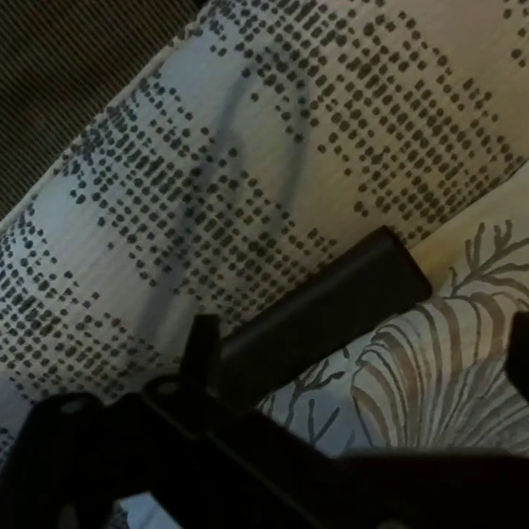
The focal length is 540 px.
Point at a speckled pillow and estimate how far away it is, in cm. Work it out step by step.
Location: (325, 118)
Edge pixels: (182, 32), (303, 277)
Span in the image = sqrt((303 - 182)^2 + (277 - 32)^2) = 273 px
Physical span: about 16.6 cm
Distance = focal length * physical span / span in the image = 540 * 16.6 / 273 = 32.8 cm
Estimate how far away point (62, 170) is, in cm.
34.2
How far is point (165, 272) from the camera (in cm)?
32.2
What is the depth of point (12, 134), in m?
0.459
